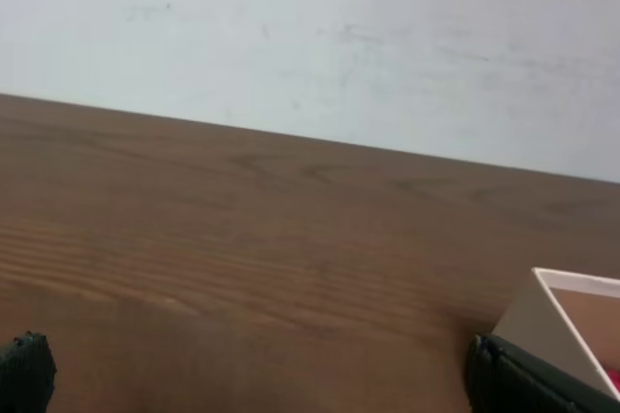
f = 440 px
Is the container at 556,313 on the gripper's right or left side?
Answer:
Right.
How far must you still advance to be level with the container at 556,313?
Answer:
100 mm.
